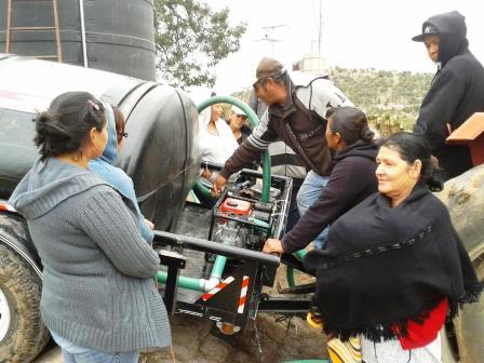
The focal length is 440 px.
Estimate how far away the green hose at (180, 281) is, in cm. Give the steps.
Endpoints: (156, 276), (202, 286)
True size ≈ 26.4 cm
Size in pixels = √((202 - 156)² + (286 - 276)²) = 47 px
Depth = focal length × true size / size in pixels = 440 × 26.4 / 47 = 247.1 cm
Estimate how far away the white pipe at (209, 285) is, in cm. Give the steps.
Endpoints: (202, 285), (220, 281)
True size ≈ 10.1 cm
Size in pixels = √((220 - 202)² + (285 - 281)²) = 18 px
Depth = focal length × true size / size in pixels = 440 × 10.1 / 18 = 246.9 cm
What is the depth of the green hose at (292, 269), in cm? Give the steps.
Endpoints: (302, 249), (289, 288)
True size ≈ 34.8 cm
Size in pixels = √((302 - 289)² + (288 - 249)²) = 41 px
Depth = focal length × true size / size in pixels = 440 × 34.8 / 41 = 373.5 cm
